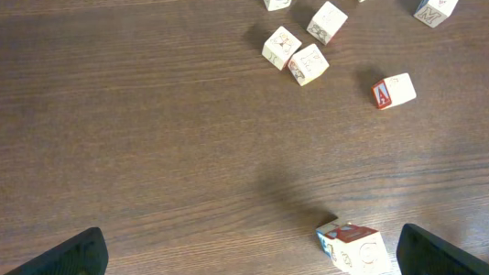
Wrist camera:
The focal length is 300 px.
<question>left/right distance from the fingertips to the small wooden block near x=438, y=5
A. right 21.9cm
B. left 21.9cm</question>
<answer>A. right 21.9cm</answer>
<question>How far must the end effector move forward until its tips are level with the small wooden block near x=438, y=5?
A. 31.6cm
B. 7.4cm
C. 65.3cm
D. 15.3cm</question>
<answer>A. 31.6cm</answer>
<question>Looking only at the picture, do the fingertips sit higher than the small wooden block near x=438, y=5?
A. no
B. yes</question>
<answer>A. no</answer>
